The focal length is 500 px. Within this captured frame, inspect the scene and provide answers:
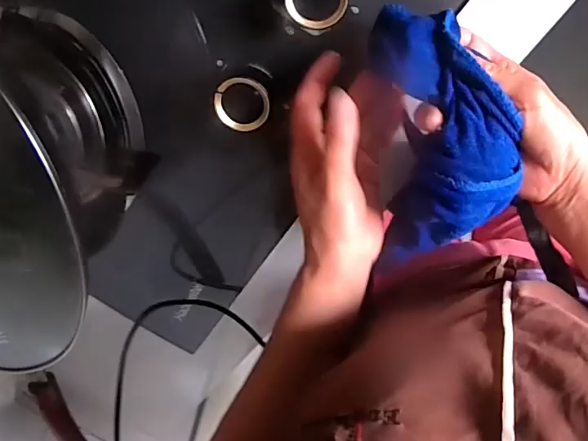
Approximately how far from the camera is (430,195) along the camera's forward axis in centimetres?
28.9

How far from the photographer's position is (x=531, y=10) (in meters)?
0.318

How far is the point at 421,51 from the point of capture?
0.274 meters

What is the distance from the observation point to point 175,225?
64.1 cm

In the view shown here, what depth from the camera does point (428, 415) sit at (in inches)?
8.04

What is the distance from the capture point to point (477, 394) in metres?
0.206

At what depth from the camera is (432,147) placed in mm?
278

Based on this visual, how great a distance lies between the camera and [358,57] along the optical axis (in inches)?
13.51

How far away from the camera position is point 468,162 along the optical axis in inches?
10.61
